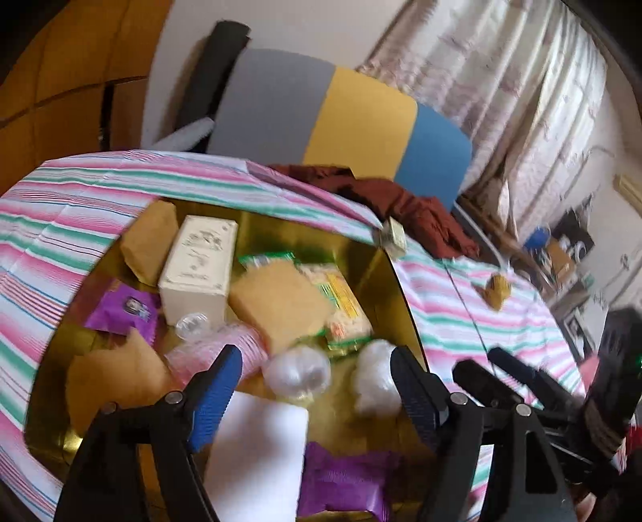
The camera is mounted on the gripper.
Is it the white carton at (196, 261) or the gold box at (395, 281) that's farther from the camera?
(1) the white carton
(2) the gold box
2
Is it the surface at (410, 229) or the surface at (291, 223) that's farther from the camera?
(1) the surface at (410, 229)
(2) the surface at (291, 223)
1
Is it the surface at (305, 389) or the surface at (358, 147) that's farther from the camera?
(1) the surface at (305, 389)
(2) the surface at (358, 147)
2
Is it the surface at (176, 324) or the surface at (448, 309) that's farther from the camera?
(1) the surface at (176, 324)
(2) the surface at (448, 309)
2
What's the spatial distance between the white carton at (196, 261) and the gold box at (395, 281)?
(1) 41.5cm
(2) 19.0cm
2
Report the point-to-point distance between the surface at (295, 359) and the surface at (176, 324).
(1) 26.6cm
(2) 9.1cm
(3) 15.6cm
2
